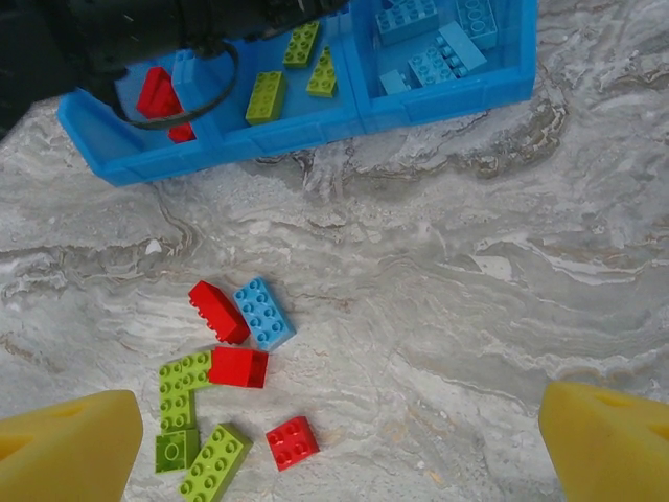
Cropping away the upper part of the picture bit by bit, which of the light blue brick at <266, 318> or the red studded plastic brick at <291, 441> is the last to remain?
The red studded plastic brick.
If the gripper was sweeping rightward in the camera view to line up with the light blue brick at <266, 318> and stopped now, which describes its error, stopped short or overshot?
Overshot.
